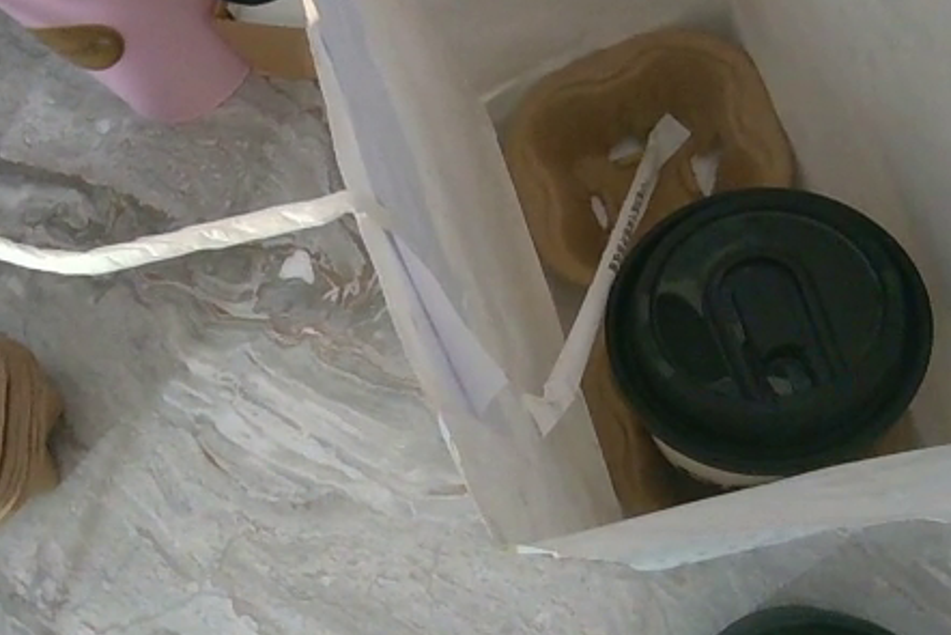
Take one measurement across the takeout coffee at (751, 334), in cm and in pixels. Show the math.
Actual size ≈ 8.8 cm
Edge pixels: (611, 370), (926, 291)
Apparent size = √((926 − 611)² + (370 − 291)²) = 325 px
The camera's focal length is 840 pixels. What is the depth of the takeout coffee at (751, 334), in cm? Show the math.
Depth = focal length × actual size / apparent size = 840 × 8.8 / 325 = 22.7 cm
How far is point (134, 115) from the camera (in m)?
0.523
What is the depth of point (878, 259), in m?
0.235
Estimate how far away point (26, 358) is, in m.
0.451
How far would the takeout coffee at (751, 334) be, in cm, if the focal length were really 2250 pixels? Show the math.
Depth = focal length × actual size / apparent size = 2250 × 8.8 / 325 = 60.9 cm
